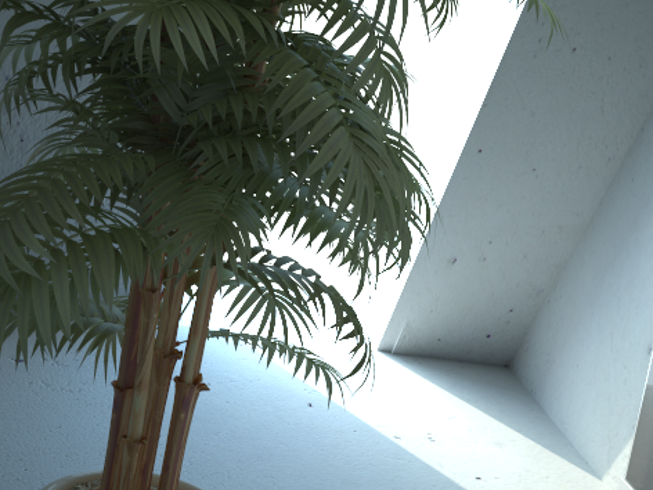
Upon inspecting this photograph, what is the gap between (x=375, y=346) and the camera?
12.9 ft

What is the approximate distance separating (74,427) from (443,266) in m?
1.19

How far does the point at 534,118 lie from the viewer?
10.3 feet

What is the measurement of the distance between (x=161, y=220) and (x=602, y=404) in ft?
6.12

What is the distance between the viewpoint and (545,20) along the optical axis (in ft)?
9.49

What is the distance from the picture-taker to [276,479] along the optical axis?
2.79 meters

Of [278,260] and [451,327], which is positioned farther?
[451,327]

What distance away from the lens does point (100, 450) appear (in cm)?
279

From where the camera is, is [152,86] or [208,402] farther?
[208,402]

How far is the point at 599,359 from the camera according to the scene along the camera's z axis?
3.23 meters

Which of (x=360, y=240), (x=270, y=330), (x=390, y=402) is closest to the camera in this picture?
(x=360, y=240)

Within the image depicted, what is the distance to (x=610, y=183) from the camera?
3319 millimetres

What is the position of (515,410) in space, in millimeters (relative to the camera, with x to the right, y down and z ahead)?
(545, 477, 3548)

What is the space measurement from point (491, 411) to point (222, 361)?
2.53 feet

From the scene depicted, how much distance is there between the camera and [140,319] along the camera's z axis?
73.4 inches

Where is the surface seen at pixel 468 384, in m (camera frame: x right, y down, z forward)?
(0.43, 0.42, 3.72)

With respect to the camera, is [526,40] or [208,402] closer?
[526,40]

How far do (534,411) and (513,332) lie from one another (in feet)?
1.12

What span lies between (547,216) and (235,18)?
211 centimetres

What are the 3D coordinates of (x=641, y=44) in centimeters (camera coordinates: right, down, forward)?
(78, -49, 295)

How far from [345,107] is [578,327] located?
2.06 metres

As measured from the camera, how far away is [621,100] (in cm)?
309

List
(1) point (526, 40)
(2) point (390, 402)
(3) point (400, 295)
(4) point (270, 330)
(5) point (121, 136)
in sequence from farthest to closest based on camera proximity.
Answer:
(3) point (400, 295) → (2) point (390, 402) → (1) point (526, 40) → (4) point (270, 330) → (5) point (121, 136)
